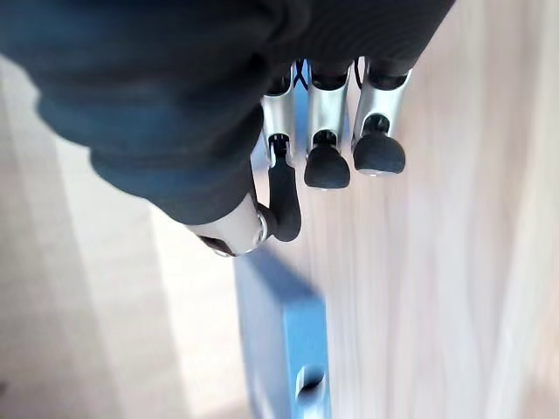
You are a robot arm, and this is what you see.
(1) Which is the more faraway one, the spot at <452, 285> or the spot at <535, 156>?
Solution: Of the spot at <452, 285> and the spot at <535, 156>, the more remote from the camera is the spot at <452, 285>.
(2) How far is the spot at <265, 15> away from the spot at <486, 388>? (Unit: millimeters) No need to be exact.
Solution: The spot at <265, 15> and the spot at <486, 388> are 200 mm apart.
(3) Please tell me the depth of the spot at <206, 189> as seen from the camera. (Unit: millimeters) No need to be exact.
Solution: The distance from the camera to the spot at <206, 189> is 67 mm.
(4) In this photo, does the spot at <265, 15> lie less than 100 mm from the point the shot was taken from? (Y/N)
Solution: Y.
